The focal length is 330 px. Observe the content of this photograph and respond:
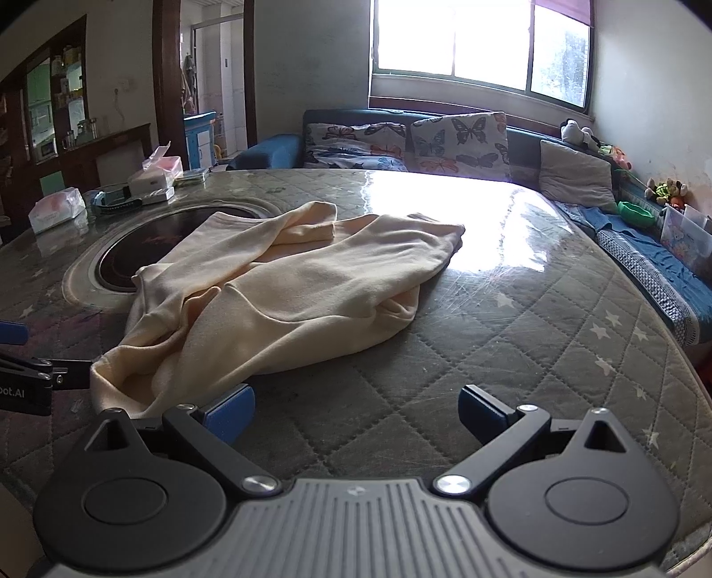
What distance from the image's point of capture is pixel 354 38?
1.605 meters

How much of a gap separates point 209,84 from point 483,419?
4.849 m

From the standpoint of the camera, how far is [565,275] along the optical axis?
0.327 meters

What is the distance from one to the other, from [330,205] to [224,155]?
4311 mm

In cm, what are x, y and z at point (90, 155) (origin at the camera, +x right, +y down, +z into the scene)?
(-173.8, -100.0, 146.0)

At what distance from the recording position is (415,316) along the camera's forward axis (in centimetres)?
26.2

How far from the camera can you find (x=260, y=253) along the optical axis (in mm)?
289

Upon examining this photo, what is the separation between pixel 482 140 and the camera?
1.721 meters

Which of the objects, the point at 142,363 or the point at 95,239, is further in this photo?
the point at 95,239

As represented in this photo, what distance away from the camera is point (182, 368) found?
163mm

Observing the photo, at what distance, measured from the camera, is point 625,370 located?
208 millimetres

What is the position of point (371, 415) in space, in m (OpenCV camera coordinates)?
(0.009, 0.063, 0.188)

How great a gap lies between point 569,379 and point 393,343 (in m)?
0.139

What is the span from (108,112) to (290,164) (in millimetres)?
1950

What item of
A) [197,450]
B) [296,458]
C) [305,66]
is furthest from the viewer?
[305,66]

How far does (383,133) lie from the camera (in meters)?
1.788

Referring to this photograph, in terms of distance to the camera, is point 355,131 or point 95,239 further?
point 355,131

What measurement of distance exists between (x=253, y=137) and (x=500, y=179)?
1.694 meters

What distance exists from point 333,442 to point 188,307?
126 millimetres

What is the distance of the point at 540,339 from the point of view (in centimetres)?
24.1

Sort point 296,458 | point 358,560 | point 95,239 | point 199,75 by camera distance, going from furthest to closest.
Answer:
1. point 199,75
2. point 95,239
3. point 296,458
4. point 358,560

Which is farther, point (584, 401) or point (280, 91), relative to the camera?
point (280, 91)

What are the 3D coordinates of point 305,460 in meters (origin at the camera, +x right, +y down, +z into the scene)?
(-0.027, 0.082, 0.163)
